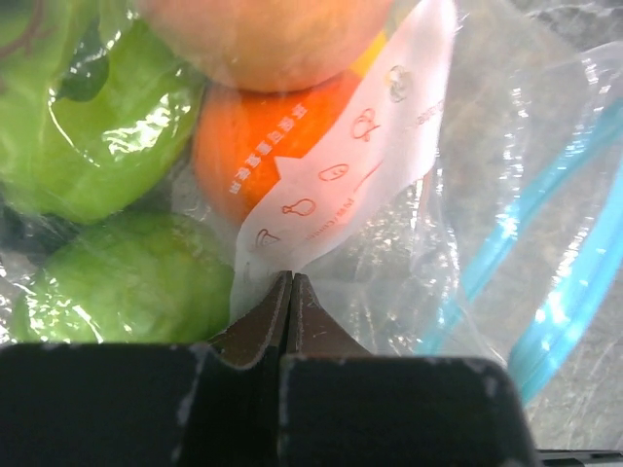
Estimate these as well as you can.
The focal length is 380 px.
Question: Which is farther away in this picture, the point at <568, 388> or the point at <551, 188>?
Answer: The point at <568, 388> is deeper.

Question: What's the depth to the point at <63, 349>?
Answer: About 3.4 cm.

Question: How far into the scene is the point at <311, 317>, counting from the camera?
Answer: 9.8 cm, roughly.

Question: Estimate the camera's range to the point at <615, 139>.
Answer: Depth: 32.3 cm.

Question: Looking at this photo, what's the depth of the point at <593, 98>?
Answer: I'd estimate 29.8 cm.

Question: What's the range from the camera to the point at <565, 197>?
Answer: Around 30.6 cm.

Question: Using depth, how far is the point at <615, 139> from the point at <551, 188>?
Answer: It's about 9.1 cm.

